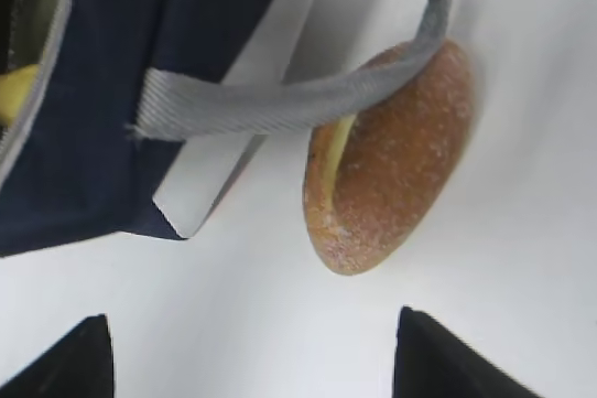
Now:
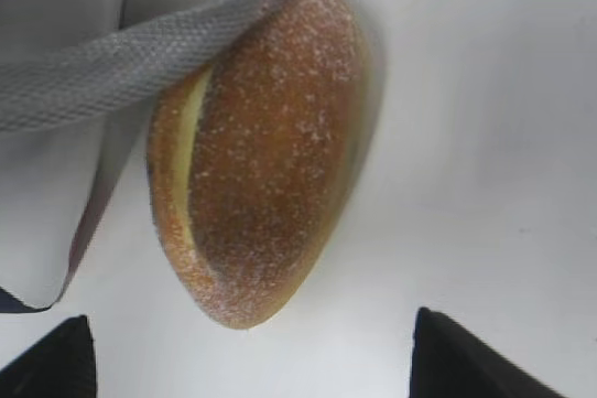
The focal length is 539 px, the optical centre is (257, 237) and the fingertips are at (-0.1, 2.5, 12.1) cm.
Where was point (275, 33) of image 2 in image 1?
[422, 78]
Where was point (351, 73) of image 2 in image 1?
[468, 111]
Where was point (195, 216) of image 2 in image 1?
[341, 192]
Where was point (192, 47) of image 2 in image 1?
[378, 88]
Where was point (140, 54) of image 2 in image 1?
[349, 90]
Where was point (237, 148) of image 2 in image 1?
[384, 152]
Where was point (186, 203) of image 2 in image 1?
[334, 182]
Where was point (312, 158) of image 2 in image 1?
[433, 167]
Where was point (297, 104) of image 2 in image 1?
[431, 129]
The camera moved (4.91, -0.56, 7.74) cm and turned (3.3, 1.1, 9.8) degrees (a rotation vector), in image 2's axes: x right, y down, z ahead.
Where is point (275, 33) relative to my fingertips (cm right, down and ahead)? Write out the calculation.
Match in image 1: (422, 78)
Lens distortion: small
Corrected for the turn = (422, 78) rotated by (-3.3, -1.1, -9.8) degrees = (382, 88)
Disparity in x = 382 - 275 = 107 px
Pixels from centre = 382 - 257 = 125 px
Depth = (focal length × move right - pixels from centre × move ahead) / disparity = (539 × 4.91 - 125 × 7.74) / 107 = (2646.49 - 967.5) / 107 = 1678.99 / 107 = 15.7 cm
Right of the camera = (x - centre x) × depth / focal length = (275 - 257) × 15.7 / 539 = 0.5 cm
Down from the camera = (y - centre y) × depth / focal length = (33 - 237) × 15.7 / 539 = -5.9 cm
Offset = (right, down, depth) - fingertips = (0.5, -5.9, 15.7) - (-0.1, 2.5, 12.1) = (0.6, -8.4, 3.6) cm
If I closed now, would that point be between the fingertips? no
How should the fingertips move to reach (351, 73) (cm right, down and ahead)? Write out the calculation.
Match in image 1: (468, 111)
Lens distortion: small
Corrected for the turn = (468, 111) rotated by (-3.3, -1.1, -9.8) degrees = (432, 112)
Disparity in x = 432 - 351 = 81 px
Pixels from centre = 432 - 257 = 175 px
Depth = (focal length × move right - pixels from centre × move ahead) / disparity = (539 × 4.91 - 175 × 7.74) / 81 = (2646.49 - 1354.5) / 81 = 1291.99 / 81 = 16.0 cm
Right of the camera = (x - centre x) × depth / focal length = (351 - 257) × 16.0 / 539 = 2.8 cm
Down from the camera = (y - centre y) × depth / focal length = (73 - 237) × 16.0 / 539 = -4.9 cm
Offset = (right, down, depth) - fingertips = (2.8, -4.9, 16.0) - (-0.1, 2.5, 12.1) = (2.9, -7.4, 3.9) cm
If I closed now, would that point be between the fingertips? no
